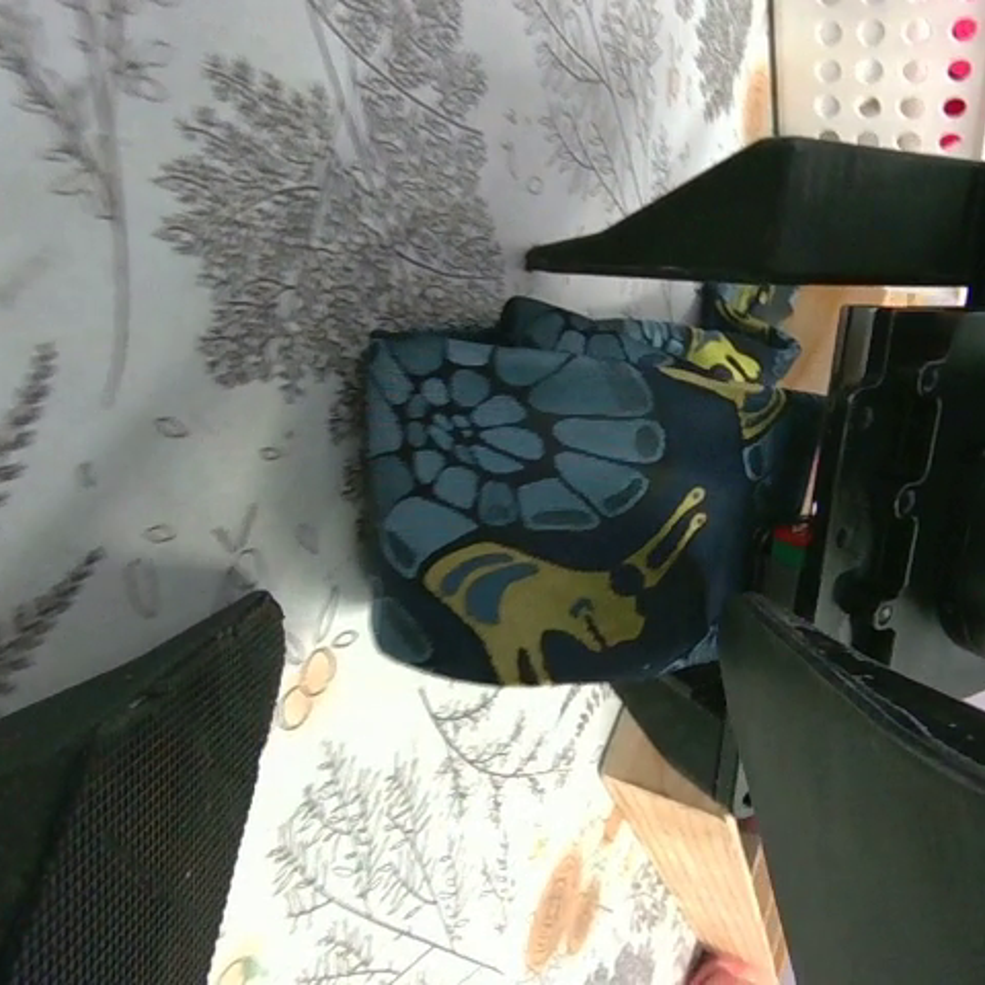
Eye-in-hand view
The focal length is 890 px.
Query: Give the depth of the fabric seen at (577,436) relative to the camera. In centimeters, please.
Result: ~14.7 centimeters
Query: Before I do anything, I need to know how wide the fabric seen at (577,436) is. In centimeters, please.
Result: ~7.4 centimeters
